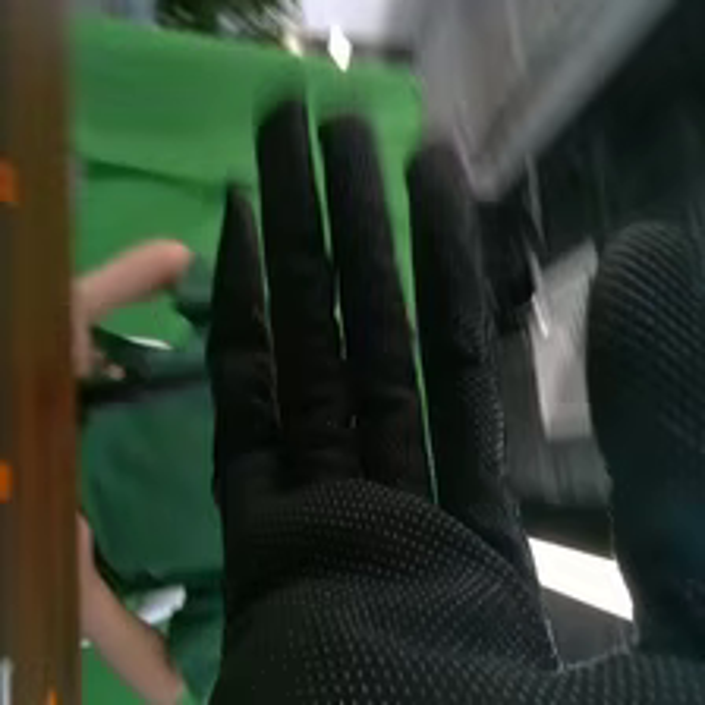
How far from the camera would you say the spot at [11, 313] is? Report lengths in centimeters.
That's 31.9 centimeters.
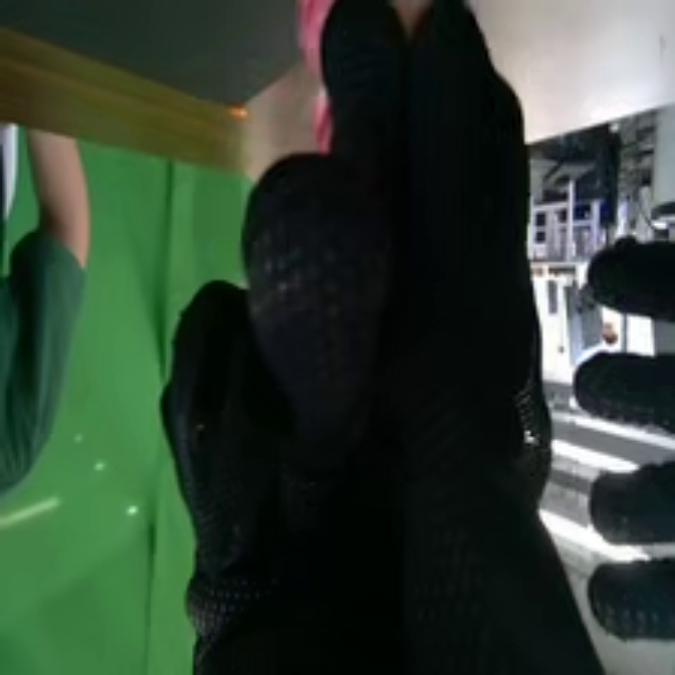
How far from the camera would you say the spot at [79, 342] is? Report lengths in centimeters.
That's 81.3 centimeters.
